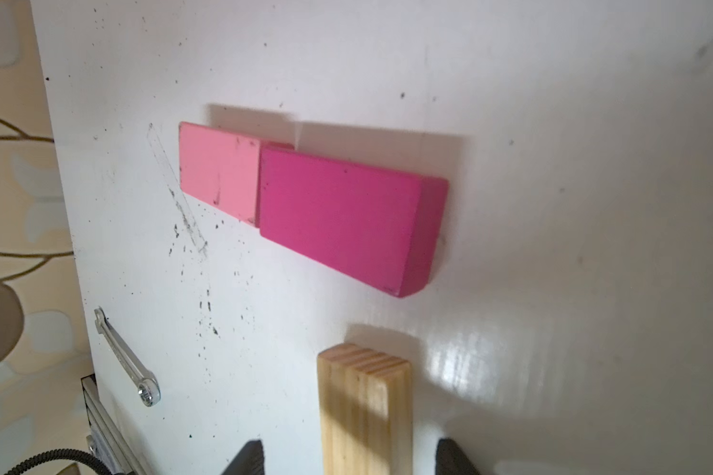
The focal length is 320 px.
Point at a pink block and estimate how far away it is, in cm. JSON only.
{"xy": [357, 216], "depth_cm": 8.3}
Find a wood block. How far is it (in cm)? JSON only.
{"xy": [363, 380], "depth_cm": 9.5}
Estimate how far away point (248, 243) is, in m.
0.139
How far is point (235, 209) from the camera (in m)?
0.116
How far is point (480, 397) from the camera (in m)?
0.086
